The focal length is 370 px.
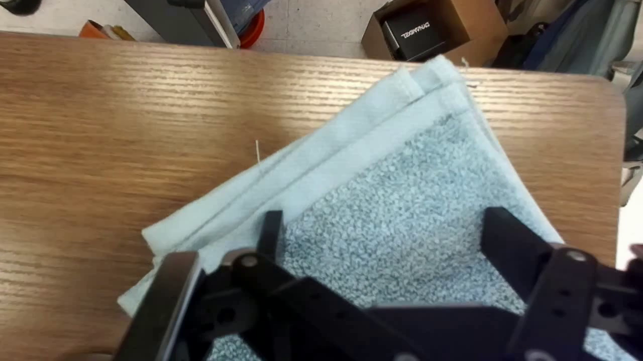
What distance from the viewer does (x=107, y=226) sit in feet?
0.585

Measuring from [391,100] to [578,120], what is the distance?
0.097 meters

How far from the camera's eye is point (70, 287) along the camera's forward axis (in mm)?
178

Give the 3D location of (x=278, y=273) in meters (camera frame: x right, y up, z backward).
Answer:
(-0.013, -0.026, -0.106)

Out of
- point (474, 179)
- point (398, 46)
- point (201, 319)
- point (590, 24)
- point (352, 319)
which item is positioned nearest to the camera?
point (352, 319)

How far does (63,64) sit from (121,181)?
0.064 metres

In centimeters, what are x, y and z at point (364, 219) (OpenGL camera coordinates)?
(1.9, -1.7, -16.2)

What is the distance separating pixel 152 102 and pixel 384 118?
112 millimetres

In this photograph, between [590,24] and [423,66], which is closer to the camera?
[423,66]

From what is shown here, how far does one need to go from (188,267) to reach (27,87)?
5.73 inches

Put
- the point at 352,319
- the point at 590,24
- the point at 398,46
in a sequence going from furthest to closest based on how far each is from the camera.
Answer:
the point at 398,46 > the point at 590,24 > the point at 352,319

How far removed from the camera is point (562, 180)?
180mm

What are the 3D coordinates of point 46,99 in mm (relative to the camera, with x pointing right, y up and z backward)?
(-134, 40, -179)

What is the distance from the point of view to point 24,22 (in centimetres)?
92.3

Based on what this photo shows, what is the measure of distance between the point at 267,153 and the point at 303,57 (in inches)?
1.98

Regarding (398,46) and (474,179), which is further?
(398,46)

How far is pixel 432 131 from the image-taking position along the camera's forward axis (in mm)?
160

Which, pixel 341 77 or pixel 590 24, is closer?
pixel 341 77

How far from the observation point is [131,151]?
0.588 feet

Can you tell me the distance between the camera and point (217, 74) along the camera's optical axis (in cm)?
18.0

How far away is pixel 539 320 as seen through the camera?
0.080m

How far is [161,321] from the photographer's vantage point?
0.286 ft

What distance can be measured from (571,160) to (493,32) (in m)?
0.646
